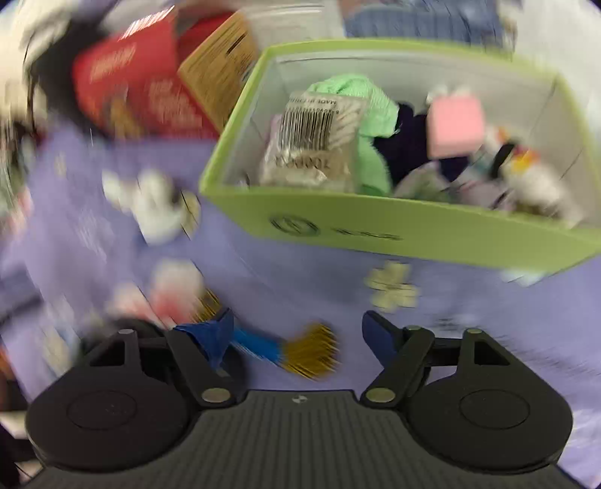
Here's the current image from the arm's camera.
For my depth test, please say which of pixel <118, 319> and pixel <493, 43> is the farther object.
Pixel <118, 319>
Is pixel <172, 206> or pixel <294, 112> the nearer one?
Pixel <294, 112>
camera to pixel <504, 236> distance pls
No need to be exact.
Around 14 centimetres
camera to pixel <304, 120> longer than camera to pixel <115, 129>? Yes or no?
No
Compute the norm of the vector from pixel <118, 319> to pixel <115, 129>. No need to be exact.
Around 27 centimetres
